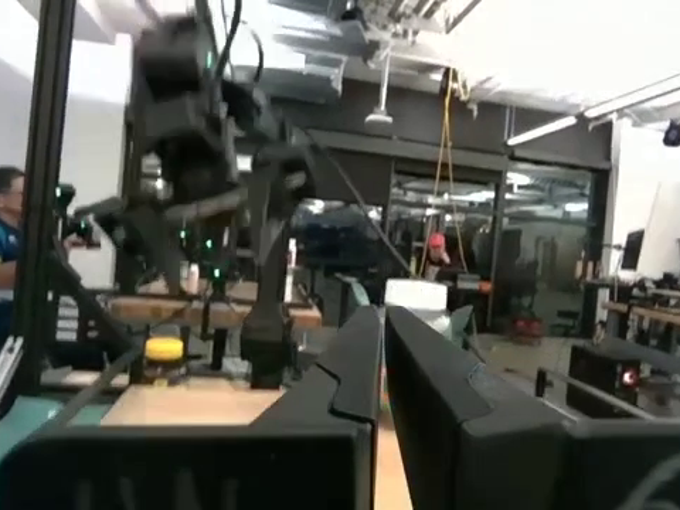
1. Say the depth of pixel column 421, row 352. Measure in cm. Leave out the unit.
8.1
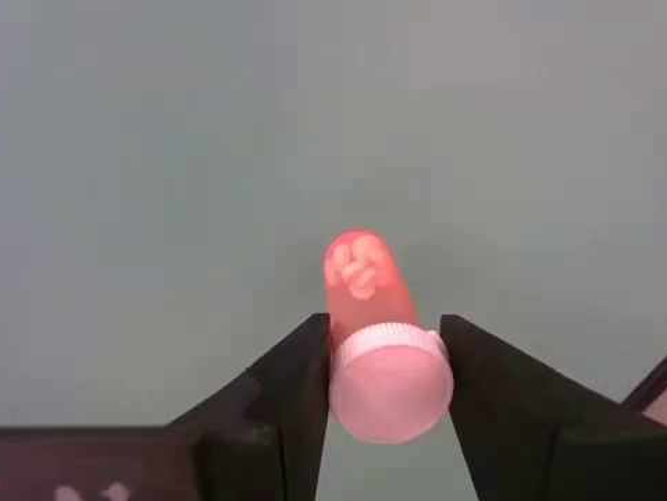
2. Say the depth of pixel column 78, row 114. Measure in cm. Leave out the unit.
13.7
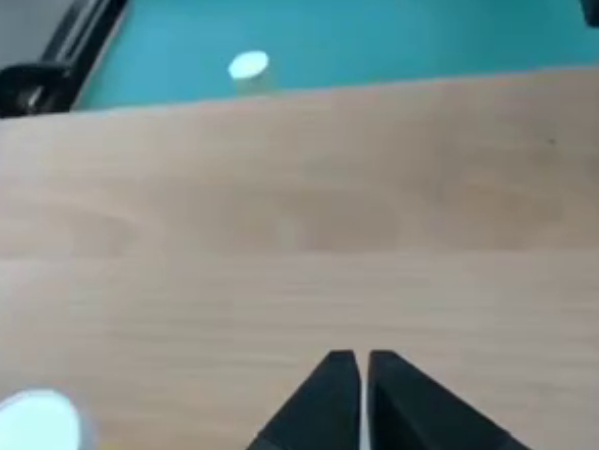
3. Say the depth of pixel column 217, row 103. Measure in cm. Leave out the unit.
27.2
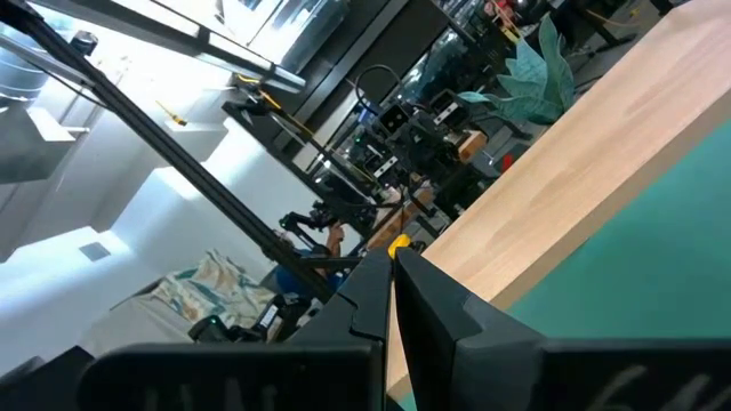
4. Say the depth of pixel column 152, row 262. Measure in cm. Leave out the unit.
389.1
